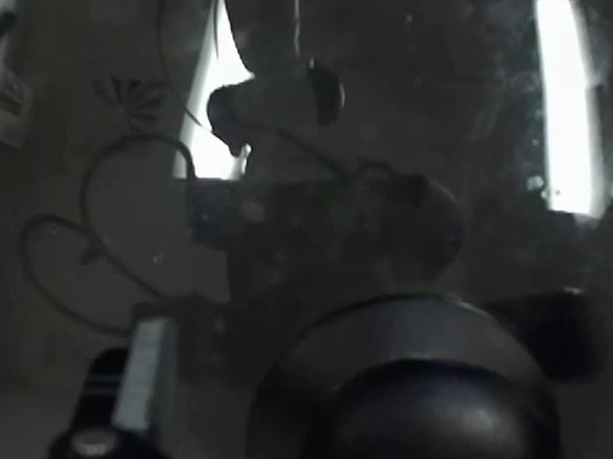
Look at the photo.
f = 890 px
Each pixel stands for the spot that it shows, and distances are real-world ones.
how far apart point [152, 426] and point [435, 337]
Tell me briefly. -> Roughly 5.1 cm.
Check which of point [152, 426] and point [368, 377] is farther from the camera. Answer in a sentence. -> That would be point [368, 377].
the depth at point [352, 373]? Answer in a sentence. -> The depth is 14.5 cm.
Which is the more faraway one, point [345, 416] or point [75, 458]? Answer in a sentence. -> Point [345, 416] is deeper.
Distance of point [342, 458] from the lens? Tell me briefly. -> 13.9 cm from the camera.
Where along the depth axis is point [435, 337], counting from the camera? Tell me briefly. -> About 14.9 cm from the camera.
